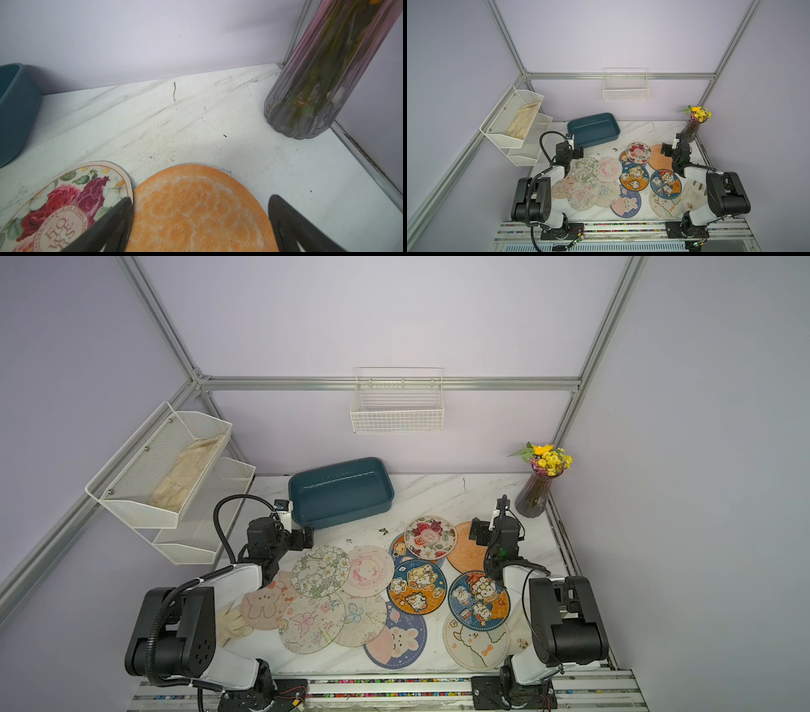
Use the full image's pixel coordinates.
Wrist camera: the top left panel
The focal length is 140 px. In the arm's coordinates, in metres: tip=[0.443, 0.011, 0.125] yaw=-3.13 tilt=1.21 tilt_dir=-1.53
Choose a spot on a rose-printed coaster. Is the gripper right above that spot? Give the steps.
Rose-printed coaster: at (65, 209)
Going straight down, the gripper lands at: (206, 231)
Error right in the picture ≈ -0.200 m
Error up in the picture ≈ 0.022 m
Picture right, in the arm's axes = (cos(yaw), sin(yaw)) = (cos(-3.13), sin(-3.13)) = (-1.000, -0.012)
Picture up, in the arm's axes = (-sin(yaw), cos(yaw)) = (0.012, -1.000)
Move = error right × picture right + error up × picture up = -0.200 × (-1.000, -0.012) + 0.022 × (0.012, -1.000) = (0.200, -0.020) m
New position = tip + move = (0.443, 0.011) + (0.200, -0.020) = (0.643, -0.009) m
Distance to move = √(0.200² + (-0.020)²) = 0.201 m
Lined up (within 0.02 m)? 0.201 ≥ 0.02, so no
